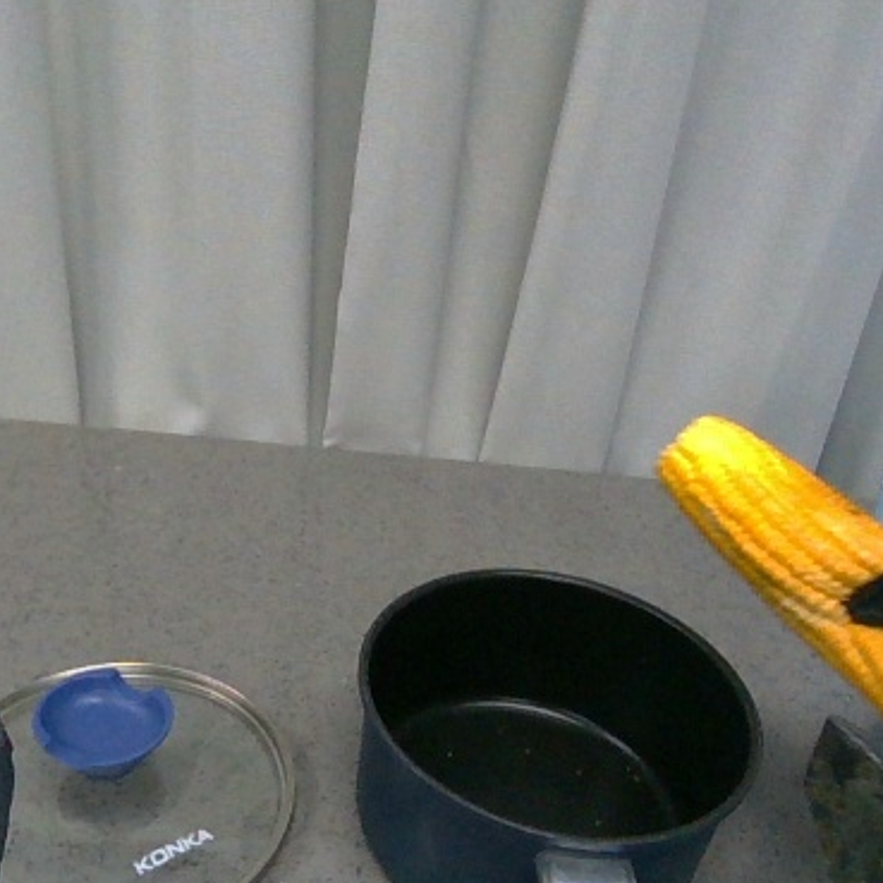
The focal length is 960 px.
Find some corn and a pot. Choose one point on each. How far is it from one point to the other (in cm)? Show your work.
Corn: pixel (781, 525), depth ≈ 34.3 cm
Pot: pixel (563, 745), depth ≈ 48.2 cm
Difference across the image ≈ 11.3 cm
Depth difference = 48.2 − 34.3 = 13.9 cm
Distance = √(difference across the image² + depth difference²) = √(11.3² + 13.9²) = 17.9 cm
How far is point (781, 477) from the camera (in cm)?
35.1
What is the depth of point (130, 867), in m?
0.412
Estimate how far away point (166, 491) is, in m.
0.687
